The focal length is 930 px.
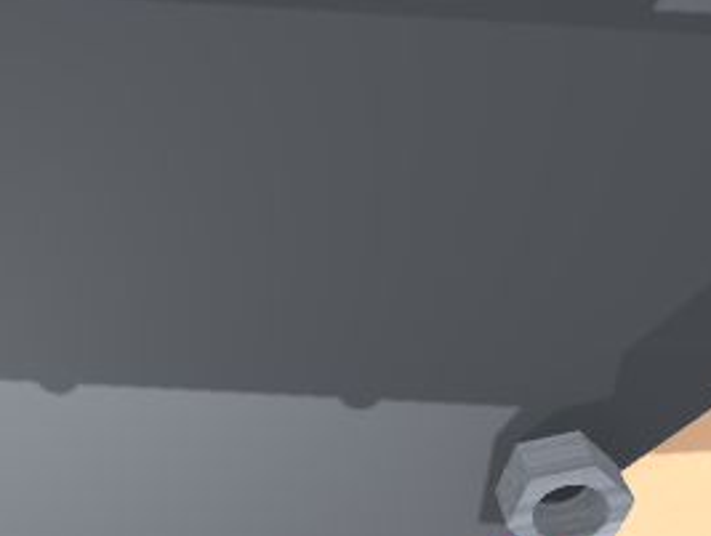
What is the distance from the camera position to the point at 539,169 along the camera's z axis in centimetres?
10.0

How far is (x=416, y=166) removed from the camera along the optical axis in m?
0.098

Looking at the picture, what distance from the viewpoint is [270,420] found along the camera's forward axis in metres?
0.112

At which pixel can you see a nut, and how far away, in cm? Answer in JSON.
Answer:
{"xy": [571, 516], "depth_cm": 11.9}

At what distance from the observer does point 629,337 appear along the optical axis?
11.0 cm

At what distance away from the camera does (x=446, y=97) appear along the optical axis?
95 mm
